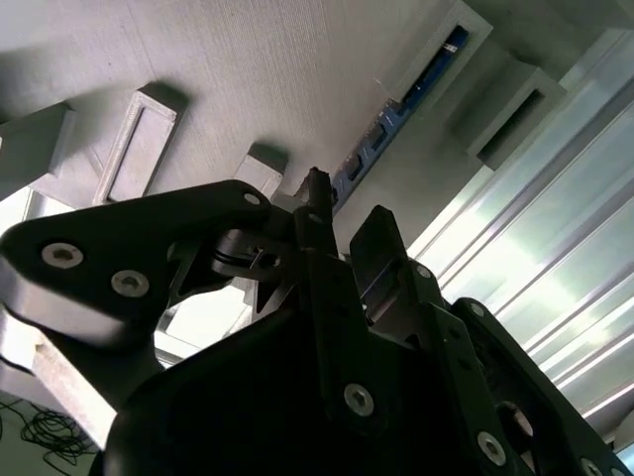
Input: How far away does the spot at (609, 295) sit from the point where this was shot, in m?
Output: 0.215 meters
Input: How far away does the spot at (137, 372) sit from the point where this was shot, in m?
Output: 0.067 meters
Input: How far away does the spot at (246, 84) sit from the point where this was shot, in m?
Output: 0.153 meters
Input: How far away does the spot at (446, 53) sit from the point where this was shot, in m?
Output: 0.126 meters
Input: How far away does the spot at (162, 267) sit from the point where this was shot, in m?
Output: 0.076 meters
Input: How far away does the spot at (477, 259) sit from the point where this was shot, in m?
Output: 0.203 meters
